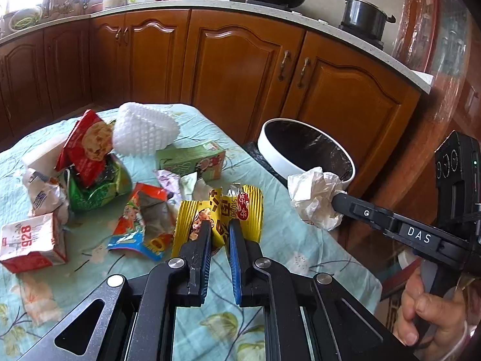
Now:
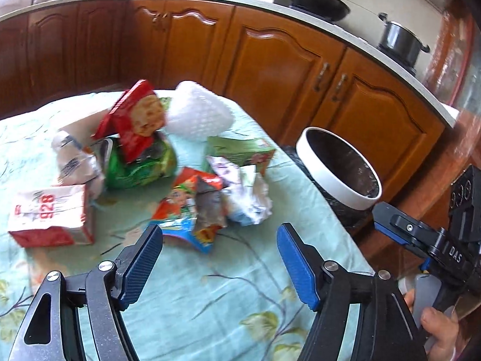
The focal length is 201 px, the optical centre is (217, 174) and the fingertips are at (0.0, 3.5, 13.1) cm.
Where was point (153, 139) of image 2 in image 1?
[106, 162]
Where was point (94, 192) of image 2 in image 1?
[62, 218]
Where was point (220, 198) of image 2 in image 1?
[167, 209]
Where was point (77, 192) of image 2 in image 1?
[48, 220]
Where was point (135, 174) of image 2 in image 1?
[93, 197]
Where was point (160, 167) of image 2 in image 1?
[115, 187]
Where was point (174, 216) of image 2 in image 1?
[130, 230]
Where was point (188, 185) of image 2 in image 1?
[133, 202]
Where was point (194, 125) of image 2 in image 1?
[137, 144]
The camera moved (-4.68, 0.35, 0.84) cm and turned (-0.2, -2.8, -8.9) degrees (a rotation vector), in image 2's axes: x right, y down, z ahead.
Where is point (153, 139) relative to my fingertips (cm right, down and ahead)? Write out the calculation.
Same point in image 1: (106, 162)
Lens distortion: too large to triangulate
Depth by eye ≈ 20.4 cm
Right of the camera ≈ -6.8 cm
Down from the camera ≈ -3.7 cm
From the fingertips = (right, down, depth) - fingertips = (-6.8, -3.7, 20.4) - (0.0, 3.5, 13.1) = (-6.8, -7.2, 7.3) cm
Between the fingers? no
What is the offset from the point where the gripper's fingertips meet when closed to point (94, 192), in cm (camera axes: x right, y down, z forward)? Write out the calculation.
Same point in image 1: (62, 218)
Lens distortion: too large to triangulate
Depth by eye ≈ 16.3 cm
Right of the camera ≈ -11.6 cm
Down from the camera ≈ 1.7 cm
From the fingertips = (right, down, depth) - fingertips = (-11.6, 1.7, 16.3) - (0.0, 3.5, 13.1) = (-11.6, -1.8, 3.2) cm
Between the fingers? no
